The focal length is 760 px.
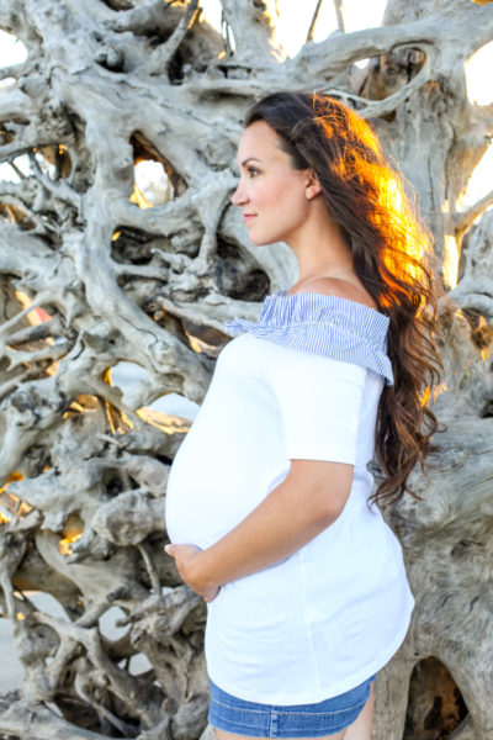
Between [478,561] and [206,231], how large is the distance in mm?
1533

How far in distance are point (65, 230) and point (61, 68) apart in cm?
68

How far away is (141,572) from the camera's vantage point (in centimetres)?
293

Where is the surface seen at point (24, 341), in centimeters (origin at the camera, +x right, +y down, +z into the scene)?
(-94, -12, 322)

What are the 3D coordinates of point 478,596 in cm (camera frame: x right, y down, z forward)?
(68, 67, 225)

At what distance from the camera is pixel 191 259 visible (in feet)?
9.76

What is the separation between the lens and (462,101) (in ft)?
9.10

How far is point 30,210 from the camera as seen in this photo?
339 centimetres

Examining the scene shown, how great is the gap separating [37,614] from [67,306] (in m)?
1.23

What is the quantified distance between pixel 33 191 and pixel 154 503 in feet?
5.16

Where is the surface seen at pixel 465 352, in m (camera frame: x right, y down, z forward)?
(0.71, -0.06, 2.46)

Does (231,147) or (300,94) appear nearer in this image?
(300,94)

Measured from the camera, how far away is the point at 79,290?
9.75 feet

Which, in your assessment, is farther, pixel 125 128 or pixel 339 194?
pixel 125 128

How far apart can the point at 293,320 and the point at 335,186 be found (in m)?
0.26

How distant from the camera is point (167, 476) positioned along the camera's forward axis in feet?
8.86

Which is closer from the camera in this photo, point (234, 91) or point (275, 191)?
point (275, 191)

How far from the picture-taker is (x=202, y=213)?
2936 millimetres

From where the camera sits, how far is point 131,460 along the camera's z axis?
2756 millimetres

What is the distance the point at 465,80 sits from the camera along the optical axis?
2.75m

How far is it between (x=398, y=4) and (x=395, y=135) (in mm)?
624
